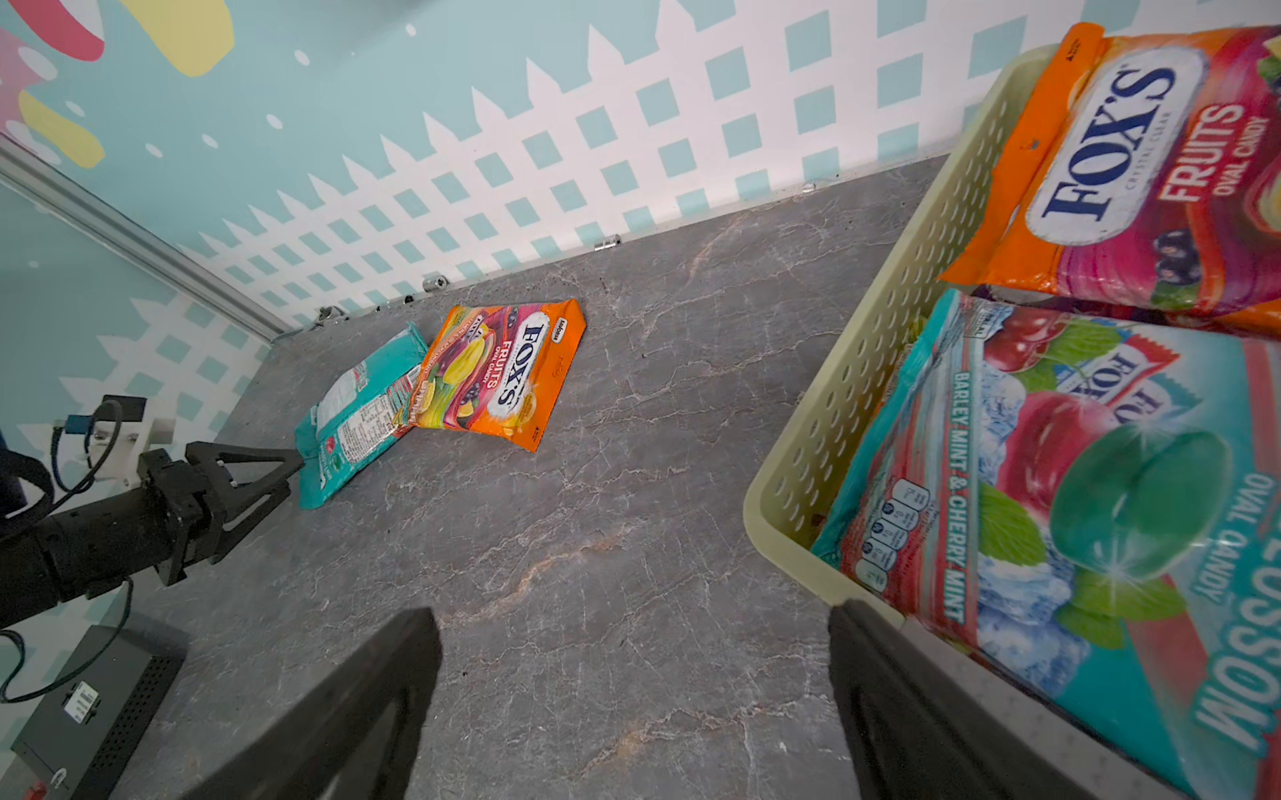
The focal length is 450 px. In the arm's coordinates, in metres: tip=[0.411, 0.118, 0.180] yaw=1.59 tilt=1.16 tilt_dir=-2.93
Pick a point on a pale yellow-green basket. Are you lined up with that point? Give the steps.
Pale yellow-green basket: at (794, 490)
Going straight down, the gripper lands at: (774, 710)
Error right in the image: about 0.033 m
Error up in the image: about 0.073 m
Image right, in the arm's axes = (cos(yaw), sin(yaw)) = (cos(1.59), sin(1.59)) = (-0.019, 1.000)
Image up, in the arm's axes = (-sin(yaw), cos(yaw)) = (-1.000, -0.019)
Move = error right * image right + error up * image up = 0.033 * (-0.019, 1.000) + 0.073 * (-1.000, -0.019) = (-0.074, 0.032) m
Goal = tip + move = (0.411, 0.118) + (-0.074, 0.032) = (0.337, 0.150) m
Length of the move = sqrt((-0.074)^2 + 0.032^2) = 0.081 m
Lined up (within 0.02 m)? 0.081 >= 0.02, so no
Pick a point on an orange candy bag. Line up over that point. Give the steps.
Orange candy bag: at (1136, 176)
Going straight down, the gripper lands at: (774, 710)
Error right in the image: about 0.197 m
Error up in the image: about 0.166 m
Image right, in the arm's axes = (cos(yaw), sin(yaw)) = (cos(1.59), sin(1.59)) = (-0.019, 1.000)
Image up, in the arm's axes = (-sin(yaw), cos(yaw)) = (-1.000, -0.019)
Move = error right * image right + error up * image up = 0.197 * (-0.019, 1.000) + 0.166 * (-1.000, -0.019) = (-0.170, 0.194) m
Goal = tip + move = (0.411, 0.118) + (-0.170, 0.194) = (0.241, 0.312) m
Length of the move = sqrt((-0.170)^2 + 0.194^2) = 0.258 m
Lined up before moving (within 0.02 m)? 0.258 >= 0.02, so no
